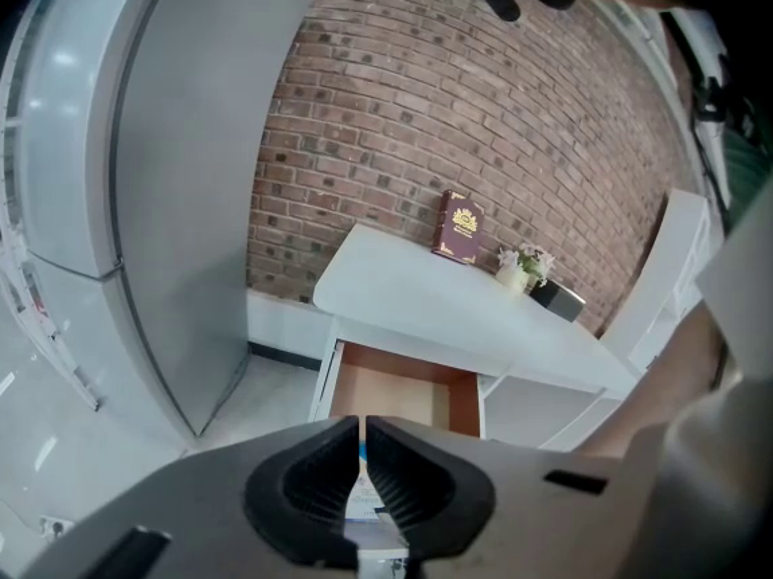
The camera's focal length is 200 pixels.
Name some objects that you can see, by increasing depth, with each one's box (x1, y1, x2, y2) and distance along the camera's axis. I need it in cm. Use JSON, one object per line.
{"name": "dark red book", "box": [432, 191, 484, 263], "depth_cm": 59.9}
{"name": "white flower pot", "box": [495, 266, 530, 294], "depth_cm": 60.1}

